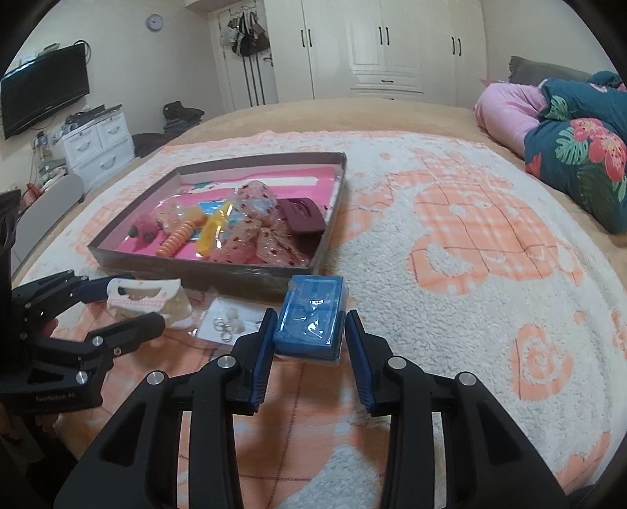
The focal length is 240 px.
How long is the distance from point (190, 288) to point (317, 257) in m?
0.12

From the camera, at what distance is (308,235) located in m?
0.19

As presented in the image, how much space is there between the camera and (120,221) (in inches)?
10.36

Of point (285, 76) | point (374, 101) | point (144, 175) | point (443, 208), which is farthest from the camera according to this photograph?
point (285, 76)

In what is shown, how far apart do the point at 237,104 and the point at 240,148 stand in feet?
9.99

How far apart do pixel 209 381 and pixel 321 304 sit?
6.2 centimetres

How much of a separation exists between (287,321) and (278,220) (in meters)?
0.13

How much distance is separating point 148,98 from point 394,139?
2.37 m

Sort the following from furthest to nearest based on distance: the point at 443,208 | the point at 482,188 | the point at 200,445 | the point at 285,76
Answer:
the point at 285,76 > the point at 482,188 > the point at 443,208 > the point at 200,445

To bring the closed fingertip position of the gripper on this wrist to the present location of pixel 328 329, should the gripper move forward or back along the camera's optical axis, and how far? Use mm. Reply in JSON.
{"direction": "back", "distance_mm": 30}

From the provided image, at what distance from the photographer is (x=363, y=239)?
21.6 cm

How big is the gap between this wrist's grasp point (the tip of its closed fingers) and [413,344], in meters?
0.06

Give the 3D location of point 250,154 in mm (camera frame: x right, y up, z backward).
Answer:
(-125, 211, -452)

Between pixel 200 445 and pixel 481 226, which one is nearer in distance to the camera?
pixel 200 445

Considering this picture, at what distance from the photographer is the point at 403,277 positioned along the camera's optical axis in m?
0.17

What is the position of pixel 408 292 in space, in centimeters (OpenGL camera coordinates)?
(7.0, -2.5, -16.2)

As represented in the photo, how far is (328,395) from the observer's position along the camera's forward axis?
117 millimetres

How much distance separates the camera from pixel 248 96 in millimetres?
2649

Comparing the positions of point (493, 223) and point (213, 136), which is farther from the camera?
point (213, 136)

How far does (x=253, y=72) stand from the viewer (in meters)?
2.39

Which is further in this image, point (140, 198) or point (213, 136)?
point (213, 136)

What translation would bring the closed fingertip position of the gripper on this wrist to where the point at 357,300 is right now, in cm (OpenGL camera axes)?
(3.2, 0.6, -3.7)

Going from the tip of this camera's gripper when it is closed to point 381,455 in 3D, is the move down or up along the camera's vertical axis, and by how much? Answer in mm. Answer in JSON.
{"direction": "down", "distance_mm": 62}

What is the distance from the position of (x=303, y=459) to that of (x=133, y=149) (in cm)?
190.7

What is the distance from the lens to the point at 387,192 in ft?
0.90

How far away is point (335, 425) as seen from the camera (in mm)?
103

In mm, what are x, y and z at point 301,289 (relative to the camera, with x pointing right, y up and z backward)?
(-5, -16, -118)
